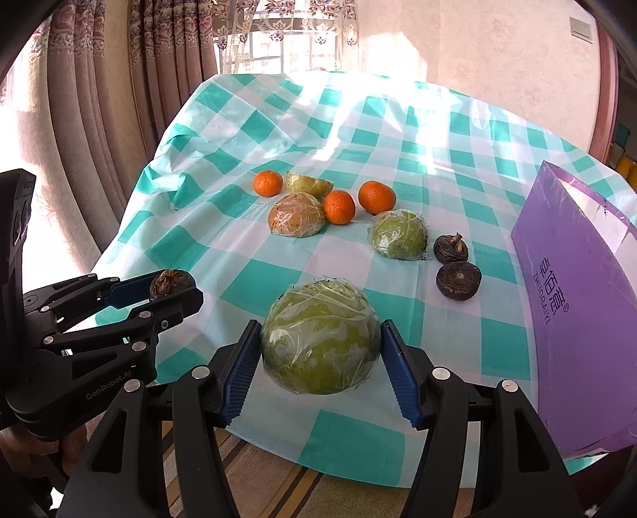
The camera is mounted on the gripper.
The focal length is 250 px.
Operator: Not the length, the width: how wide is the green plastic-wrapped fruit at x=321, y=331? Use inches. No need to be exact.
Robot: 2
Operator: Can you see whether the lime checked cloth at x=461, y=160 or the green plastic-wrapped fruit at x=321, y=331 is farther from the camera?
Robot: lime checked cloth
